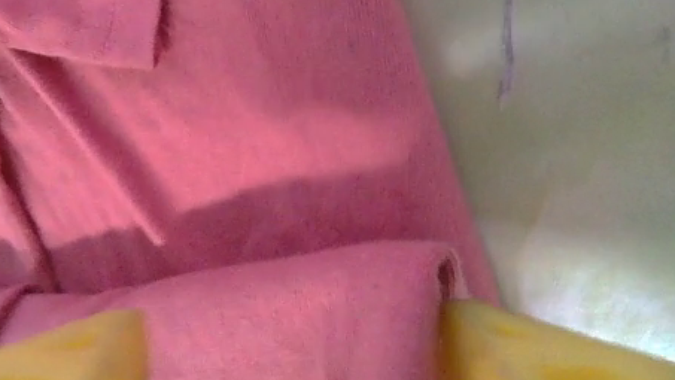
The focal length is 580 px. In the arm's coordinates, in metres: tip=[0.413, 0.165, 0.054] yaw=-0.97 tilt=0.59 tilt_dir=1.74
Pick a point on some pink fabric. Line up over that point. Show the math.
Pink fabric: pixel (111, 63)
Going straight down, the gripper lands at: (323, 303)
Error right in the picture ~ -0.065 m
Error up in the picture ~ 0.037 m
Picture right, in the arm's axes = (cos(yaw), sin(yaw)) = (cos(-0.97), sin(-0.97)) = (0.565, -0.825)
Picture up, in the arm's axes = (-sin(yaw), cos(yaw)) = (0.825, 0.565)
Move = error right * picture right + error up * picture up = -0.065 * (0.565, -0.825) + 0.037 * (0.825, 0.565) = (-0.006, 0.075) m
Goal = tip + move = (0.413, 0.165) + (-0.006, 0.075) = (0.407, 0.240) m
Length of the move = sqrt((-0.006)**2 + 0.075**2) = 0.075 m
Lined up before the move (within 0.02 m)? 0.075 >= 0.02, so no
